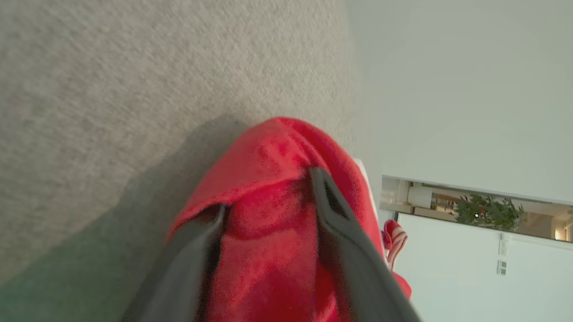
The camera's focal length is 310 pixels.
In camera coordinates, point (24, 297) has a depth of 62 mm.
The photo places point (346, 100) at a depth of 280 mm.
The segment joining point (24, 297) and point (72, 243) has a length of 15 mm.
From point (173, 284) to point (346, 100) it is 243 mm.
